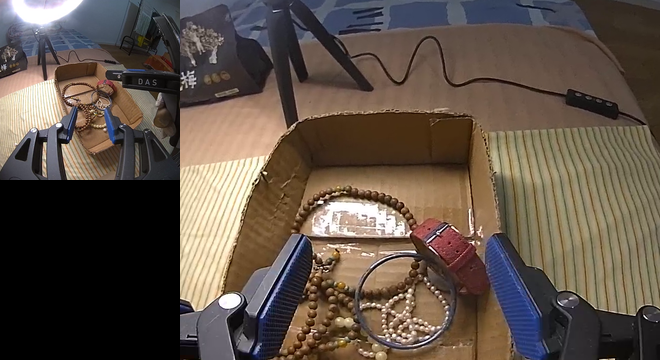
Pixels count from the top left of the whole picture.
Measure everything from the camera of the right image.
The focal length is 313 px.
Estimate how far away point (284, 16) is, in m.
0.287
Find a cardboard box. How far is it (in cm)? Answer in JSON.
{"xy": [483, 187], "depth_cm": 22.2}
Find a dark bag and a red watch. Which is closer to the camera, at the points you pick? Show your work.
Dark bag: pixel (195, 58), depth ≈ 38.6 cm
Red watch: pixel (450, 251), depth ≈ 17.6 cm
Depths: 17.6 < 38.6
Closer to the camera: red watch
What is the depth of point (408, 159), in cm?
28.6
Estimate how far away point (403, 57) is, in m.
0.426
